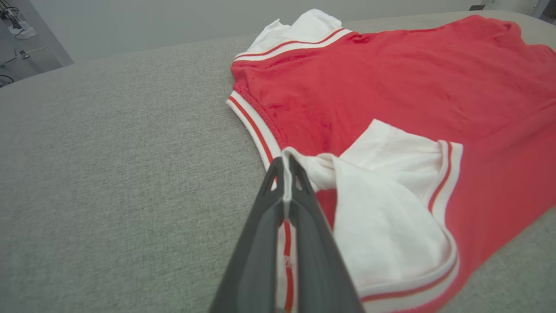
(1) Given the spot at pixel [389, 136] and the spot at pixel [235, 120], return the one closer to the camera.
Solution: The spot at pixel [389, 136]
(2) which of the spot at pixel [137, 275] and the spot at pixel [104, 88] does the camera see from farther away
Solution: The spot at pixel [104, 88]
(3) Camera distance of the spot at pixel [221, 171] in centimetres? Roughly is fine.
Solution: About 15 centimetres
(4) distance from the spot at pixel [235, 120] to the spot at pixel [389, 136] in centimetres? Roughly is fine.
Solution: About 12 centimetres
